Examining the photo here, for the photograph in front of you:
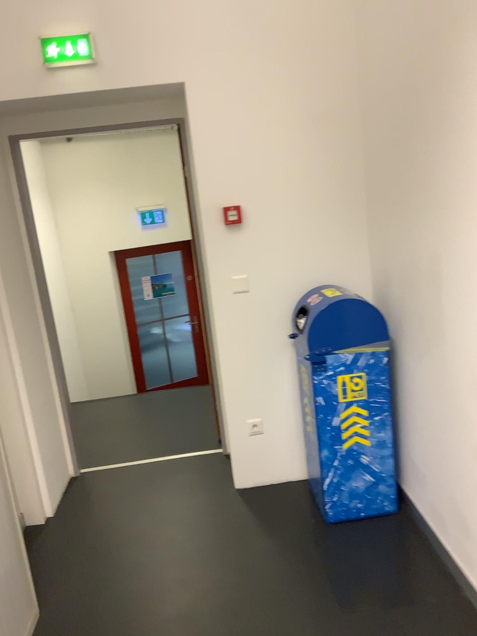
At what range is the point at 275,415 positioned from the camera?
2980 millimetres

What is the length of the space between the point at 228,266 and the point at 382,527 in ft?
4.78

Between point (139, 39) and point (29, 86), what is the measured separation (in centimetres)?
55

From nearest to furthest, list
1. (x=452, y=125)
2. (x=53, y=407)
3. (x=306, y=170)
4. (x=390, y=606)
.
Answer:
(x=452, y=125) → (x=390, y=606) → (x=306, y=170) → (x=53, y=407)

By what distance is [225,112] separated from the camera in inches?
104

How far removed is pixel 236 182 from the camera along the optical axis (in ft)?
8.89

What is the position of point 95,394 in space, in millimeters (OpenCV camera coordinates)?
(-1254, 670, 4860)

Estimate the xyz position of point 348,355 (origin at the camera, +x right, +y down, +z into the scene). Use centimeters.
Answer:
(49, 17, 247)

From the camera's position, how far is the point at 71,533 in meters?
2.80

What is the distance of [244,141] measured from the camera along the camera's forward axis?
2.67 meters

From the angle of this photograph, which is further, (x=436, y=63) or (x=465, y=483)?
(x=465, y=483)

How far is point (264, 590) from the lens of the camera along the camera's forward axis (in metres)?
2.27

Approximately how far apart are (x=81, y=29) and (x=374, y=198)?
5.12 ft

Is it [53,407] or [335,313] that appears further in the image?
[53,407]

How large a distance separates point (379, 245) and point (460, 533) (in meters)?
1.33

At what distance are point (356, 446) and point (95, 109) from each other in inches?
84.1

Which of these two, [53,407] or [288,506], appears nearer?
[288,506]

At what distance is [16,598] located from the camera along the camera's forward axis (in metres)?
2.10

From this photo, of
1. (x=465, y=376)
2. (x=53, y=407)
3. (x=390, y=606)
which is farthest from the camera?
(x=53, y=407)

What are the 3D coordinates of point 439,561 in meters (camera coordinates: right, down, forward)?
(0.84, 1.01, 2.31)

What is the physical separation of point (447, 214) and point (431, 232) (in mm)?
159

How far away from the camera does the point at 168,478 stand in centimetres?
325

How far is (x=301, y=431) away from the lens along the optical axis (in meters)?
3.04
